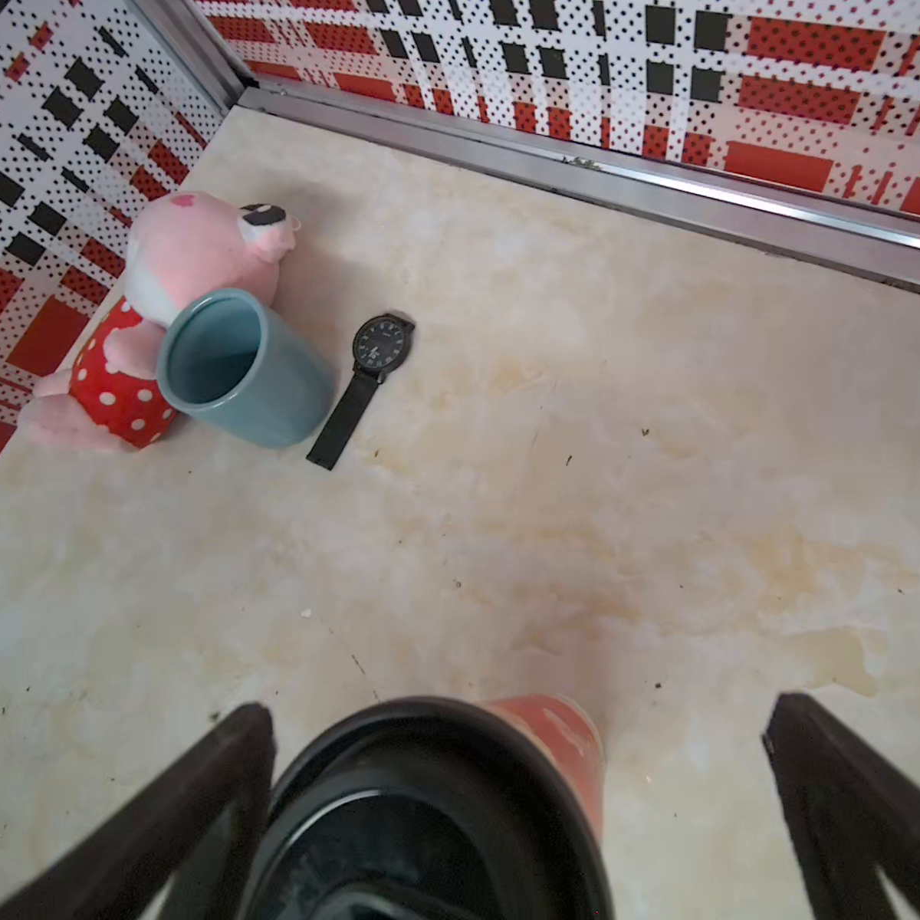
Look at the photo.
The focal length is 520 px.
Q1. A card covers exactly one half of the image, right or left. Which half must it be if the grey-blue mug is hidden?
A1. left

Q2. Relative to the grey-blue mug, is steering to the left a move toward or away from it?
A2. toward

